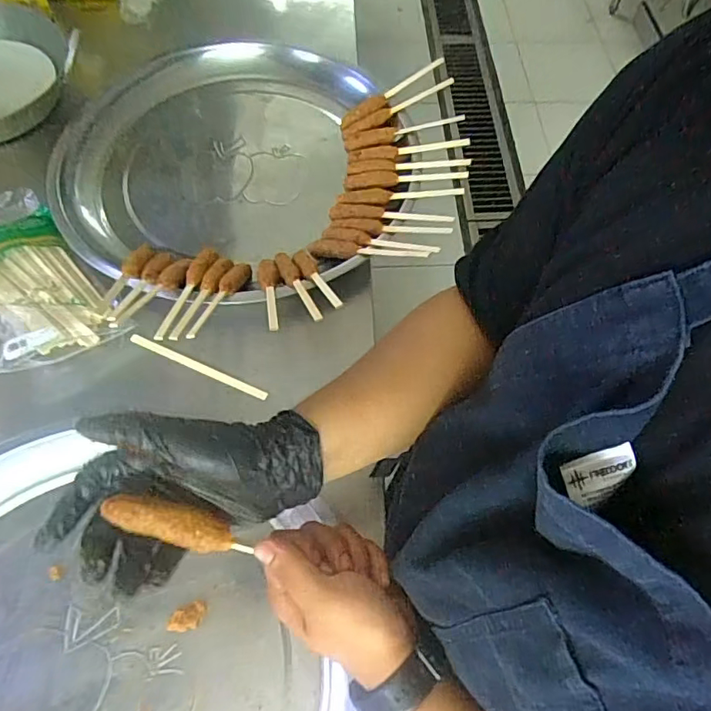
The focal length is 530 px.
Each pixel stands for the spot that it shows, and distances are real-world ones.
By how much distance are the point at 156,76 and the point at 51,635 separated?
786mm

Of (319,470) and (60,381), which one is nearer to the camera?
(319,470)

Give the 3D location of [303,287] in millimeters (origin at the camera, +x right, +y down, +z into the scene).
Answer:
(-57, -78, 610)

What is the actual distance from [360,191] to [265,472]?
1.593 feet

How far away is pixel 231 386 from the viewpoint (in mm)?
621

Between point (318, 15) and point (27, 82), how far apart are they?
0.520 metres

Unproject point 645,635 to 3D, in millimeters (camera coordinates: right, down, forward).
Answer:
(110, 105, 189)

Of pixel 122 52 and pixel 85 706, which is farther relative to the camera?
pixel 122 52

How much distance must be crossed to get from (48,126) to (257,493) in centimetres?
72.9

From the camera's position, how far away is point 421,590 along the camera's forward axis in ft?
1.032

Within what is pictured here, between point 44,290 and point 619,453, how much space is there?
2.207 feet

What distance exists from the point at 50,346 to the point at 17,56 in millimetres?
571

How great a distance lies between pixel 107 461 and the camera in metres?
0.354

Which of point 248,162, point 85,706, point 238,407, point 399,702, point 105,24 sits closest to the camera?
point 399,702

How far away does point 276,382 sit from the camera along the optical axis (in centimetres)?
61.2

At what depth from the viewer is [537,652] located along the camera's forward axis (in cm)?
23.5

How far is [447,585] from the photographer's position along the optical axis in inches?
11.64

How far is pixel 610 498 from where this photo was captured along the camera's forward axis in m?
0.217

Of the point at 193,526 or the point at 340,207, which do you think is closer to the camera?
the point at 193,526

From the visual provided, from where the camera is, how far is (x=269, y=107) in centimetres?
84.5

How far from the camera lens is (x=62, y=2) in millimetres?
1013

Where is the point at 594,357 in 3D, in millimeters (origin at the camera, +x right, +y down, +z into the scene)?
(110, 1, 230)

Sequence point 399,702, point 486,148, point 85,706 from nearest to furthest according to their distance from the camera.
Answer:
point 399,702
point 85,706
point 486,148
